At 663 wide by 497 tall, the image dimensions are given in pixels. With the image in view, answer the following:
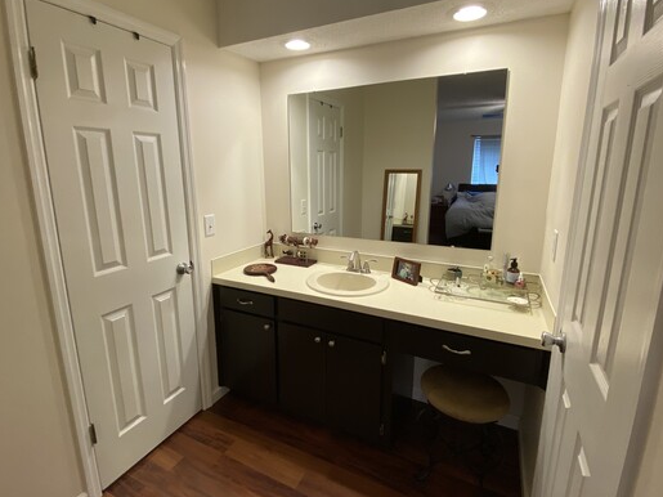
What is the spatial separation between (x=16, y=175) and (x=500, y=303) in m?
2.03

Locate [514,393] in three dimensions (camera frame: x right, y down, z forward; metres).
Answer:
(1.02, 0.80, 1.99)

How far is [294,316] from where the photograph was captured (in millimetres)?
1883

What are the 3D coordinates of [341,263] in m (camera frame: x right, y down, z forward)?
(0.07, 0.09, 2.31)

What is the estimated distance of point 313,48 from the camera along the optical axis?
1988 mm

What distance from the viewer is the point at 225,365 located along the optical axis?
2.21 m

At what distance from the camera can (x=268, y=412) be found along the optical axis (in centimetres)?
218

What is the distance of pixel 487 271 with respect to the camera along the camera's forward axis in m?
1.83

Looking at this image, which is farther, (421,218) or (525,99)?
(421,218)

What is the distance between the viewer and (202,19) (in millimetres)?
1814

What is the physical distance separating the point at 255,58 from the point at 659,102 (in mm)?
2122

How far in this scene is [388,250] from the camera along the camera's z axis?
2.16 meters

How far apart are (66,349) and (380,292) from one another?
4.63ft

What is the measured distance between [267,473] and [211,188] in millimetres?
1535

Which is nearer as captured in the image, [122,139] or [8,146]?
[8,146]

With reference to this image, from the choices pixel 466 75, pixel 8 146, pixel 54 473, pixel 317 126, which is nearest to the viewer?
pixel 8 146

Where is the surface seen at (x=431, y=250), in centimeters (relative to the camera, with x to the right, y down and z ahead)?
(58, 1, 203)

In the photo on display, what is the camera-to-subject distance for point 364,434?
1.86m

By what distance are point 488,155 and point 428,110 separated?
41 cm

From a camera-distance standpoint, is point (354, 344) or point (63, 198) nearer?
point (63, 198)

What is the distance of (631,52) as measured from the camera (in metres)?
0.74

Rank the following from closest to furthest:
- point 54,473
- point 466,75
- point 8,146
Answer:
point 8,146 < point 54,473 < point 466,75

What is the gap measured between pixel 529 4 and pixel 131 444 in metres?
2.74
